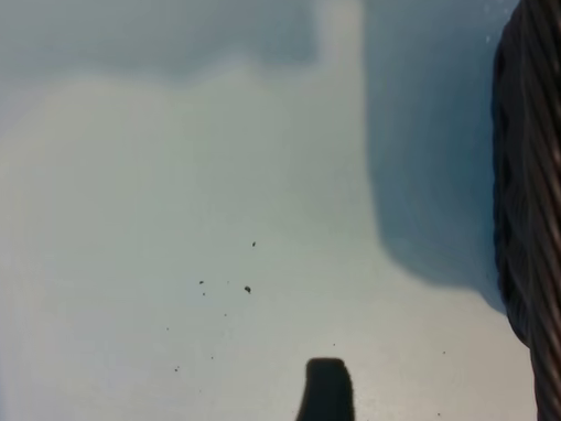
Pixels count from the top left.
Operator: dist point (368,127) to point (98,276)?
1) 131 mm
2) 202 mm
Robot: 1
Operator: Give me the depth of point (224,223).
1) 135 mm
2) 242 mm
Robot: 2
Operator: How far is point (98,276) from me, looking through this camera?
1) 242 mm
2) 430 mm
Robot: 1
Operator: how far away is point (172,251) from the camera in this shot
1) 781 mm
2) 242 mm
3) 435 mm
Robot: 2
